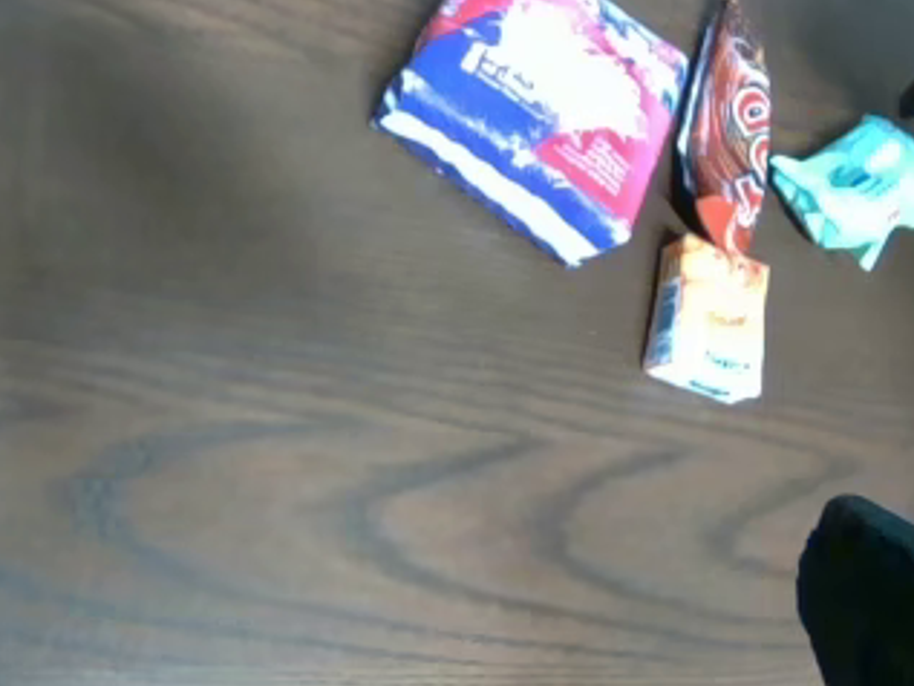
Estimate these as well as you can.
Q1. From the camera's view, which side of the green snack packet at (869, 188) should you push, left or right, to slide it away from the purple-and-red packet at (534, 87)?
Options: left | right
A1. left

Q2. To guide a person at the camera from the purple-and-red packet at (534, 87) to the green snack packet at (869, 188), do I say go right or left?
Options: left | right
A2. right

